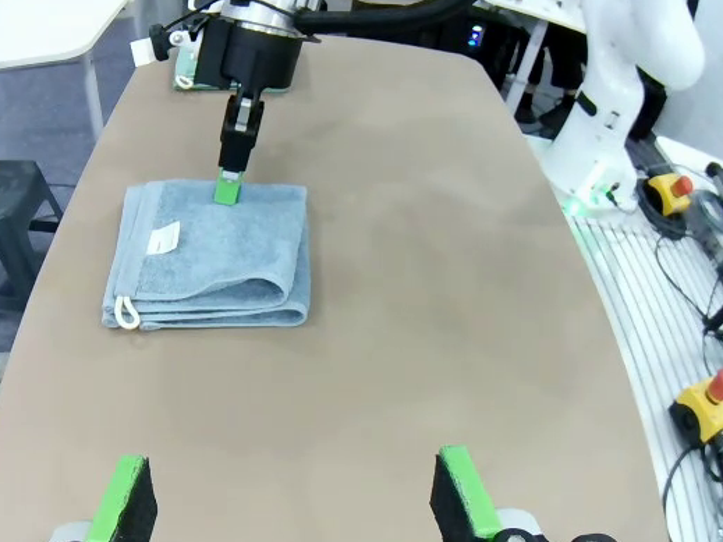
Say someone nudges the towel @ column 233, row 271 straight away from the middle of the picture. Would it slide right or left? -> Left
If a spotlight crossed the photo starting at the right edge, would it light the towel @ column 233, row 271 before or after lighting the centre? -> After
